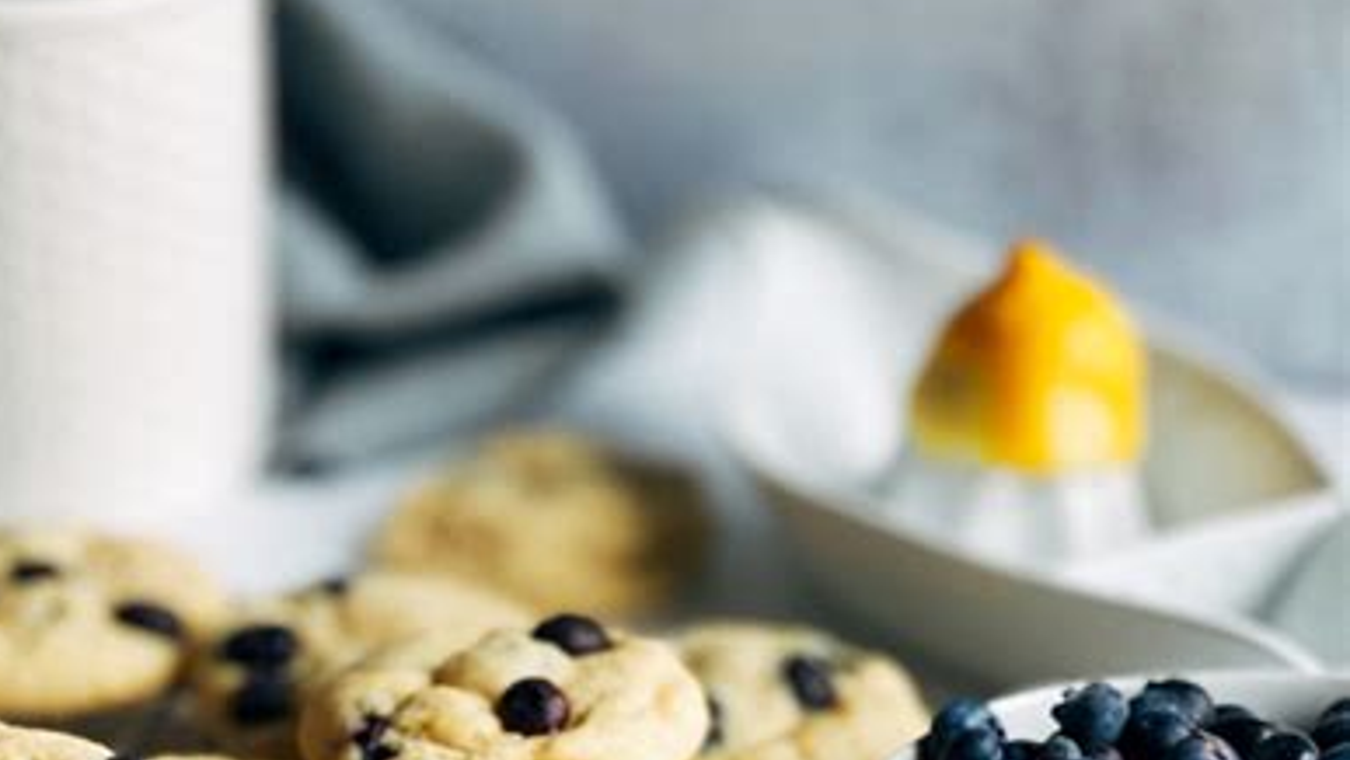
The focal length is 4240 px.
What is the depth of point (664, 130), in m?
0.883
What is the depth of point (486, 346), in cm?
84.7
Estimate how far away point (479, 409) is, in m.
0.835
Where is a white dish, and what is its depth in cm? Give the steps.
Location: (961, 594)
Endpoints: (779, 371), (1309, 657)
Apparent size = sqrt((1309 - 779)**2 + (657 - 371)**2) = 602 px
True size ~ 10.7 cm
Distance from the camera = focal length * true size / apparent size = 4240 * 10.7 / 602 = 75.4 cm
